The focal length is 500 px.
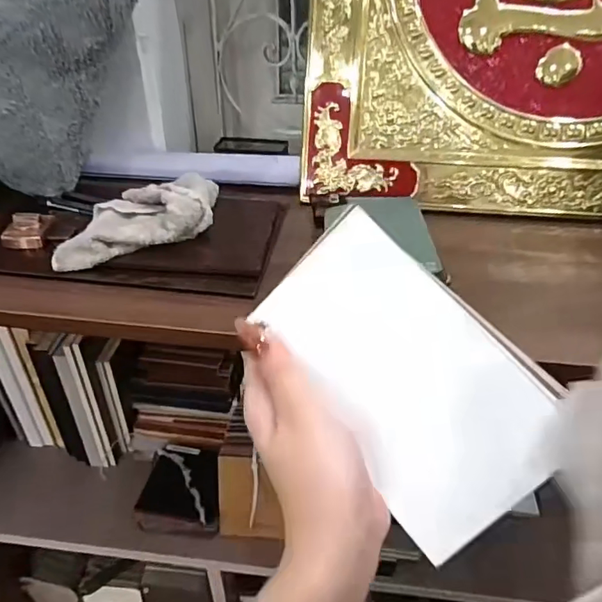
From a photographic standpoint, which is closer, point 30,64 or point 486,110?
point 30,64

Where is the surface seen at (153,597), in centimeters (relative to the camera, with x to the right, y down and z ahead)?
(-24.3, 48.8, 81.7)

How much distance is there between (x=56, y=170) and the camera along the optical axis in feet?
1.74

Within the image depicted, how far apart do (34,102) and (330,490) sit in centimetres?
47.5

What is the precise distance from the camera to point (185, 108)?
762mm

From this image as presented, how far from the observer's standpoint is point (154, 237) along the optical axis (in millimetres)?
457

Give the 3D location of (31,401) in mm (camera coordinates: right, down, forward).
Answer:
(-375, 140, 690)

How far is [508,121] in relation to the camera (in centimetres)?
53.8

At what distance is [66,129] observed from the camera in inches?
20.13

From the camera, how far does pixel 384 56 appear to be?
0.54 meters

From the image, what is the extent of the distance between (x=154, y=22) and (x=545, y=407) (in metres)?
0.63

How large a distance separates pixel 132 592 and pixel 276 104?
2.751ft

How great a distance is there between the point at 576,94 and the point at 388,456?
494 mm

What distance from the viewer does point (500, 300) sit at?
1.413ft

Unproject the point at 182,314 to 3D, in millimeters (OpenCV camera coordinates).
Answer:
(-121, 13, 504)

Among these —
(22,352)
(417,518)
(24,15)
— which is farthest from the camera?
(22,352)

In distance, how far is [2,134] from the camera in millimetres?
491

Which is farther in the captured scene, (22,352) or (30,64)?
(22,352)

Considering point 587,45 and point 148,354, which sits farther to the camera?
point 148,354

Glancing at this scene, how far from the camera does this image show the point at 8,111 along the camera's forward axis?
0.48 meters

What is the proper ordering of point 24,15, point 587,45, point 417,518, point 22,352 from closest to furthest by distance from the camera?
point 417,518 < point 24,15 < point 587,45 < point 22,352

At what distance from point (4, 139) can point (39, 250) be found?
115mm

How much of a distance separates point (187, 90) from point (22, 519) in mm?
703
